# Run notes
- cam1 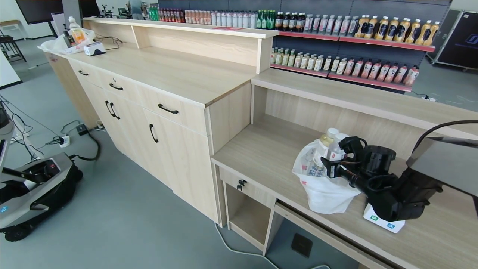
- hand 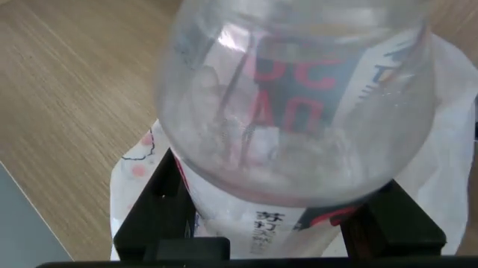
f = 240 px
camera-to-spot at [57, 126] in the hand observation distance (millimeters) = 245
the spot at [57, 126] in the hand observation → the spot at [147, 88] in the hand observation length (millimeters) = 97
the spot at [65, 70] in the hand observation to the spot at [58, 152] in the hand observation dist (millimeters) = 107
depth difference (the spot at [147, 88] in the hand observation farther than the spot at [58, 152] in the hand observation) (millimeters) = 45
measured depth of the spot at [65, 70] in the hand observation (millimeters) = 281
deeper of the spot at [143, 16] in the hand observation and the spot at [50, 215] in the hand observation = spot at [143, 16] in the hand observation
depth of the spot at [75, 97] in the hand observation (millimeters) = 264
